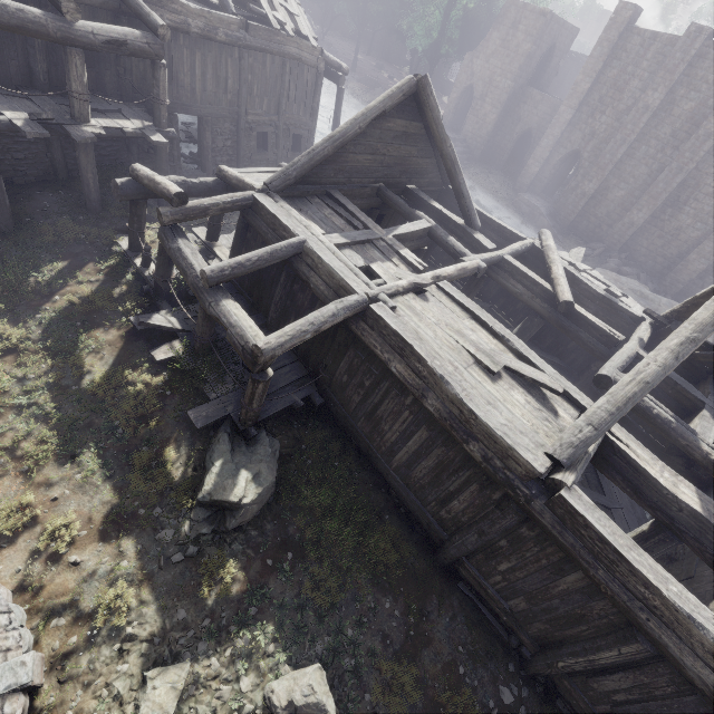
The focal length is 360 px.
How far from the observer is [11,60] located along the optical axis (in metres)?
9.88

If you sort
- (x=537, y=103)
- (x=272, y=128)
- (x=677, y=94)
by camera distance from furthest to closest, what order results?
(x=537, y=103), (x=677, y=94), (x=272, y=128)

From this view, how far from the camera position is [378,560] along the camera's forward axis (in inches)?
290

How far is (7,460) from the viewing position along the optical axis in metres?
6.61

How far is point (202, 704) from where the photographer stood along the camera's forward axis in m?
5.41

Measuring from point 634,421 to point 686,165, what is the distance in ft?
71.7

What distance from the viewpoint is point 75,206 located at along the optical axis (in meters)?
11.4

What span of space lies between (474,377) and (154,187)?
849 cm

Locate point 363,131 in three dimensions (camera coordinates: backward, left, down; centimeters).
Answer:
(-1026, -18, -649)

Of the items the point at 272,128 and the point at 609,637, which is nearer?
the point at 609,637

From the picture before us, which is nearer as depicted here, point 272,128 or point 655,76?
point 272,128

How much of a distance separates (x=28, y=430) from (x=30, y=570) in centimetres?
270

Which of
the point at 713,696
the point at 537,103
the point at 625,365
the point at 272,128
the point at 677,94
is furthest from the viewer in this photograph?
the point at 537,103

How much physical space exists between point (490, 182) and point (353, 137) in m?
27.8

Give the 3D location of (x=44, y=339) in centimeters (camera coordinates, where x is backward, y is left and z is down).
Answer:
(-842, 738, -41)

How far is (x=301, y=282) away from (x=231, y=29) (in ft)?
40.4

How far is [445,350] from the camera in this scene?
24.0 feet

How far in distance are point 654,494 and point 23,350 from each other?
1339 cm

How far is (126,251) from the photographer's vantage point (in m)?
10.7

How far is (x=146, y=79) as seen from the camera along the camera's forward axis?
12.5 m

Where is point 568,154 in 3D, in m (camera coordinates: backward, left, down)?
(-28.81, -17.06, -16.34)

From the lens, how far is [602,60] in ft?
83.3

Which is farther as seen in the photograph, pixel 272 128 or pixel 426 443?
pixel 272 128
